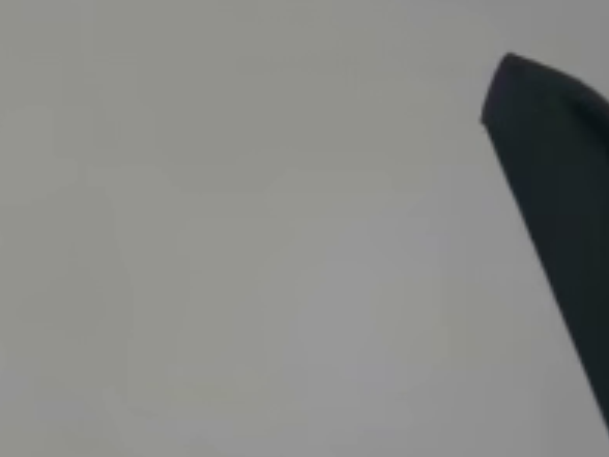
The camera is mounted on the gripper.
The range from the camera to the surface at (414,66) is 14.3 in.
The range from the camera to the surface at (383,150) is 13.1 in.
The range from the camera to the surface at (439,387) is 11.0 in.
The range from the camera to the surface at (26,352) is 10.1 in.
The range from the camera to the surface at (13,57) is 13.0 in.
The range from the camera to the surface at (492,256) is 12.3 in.
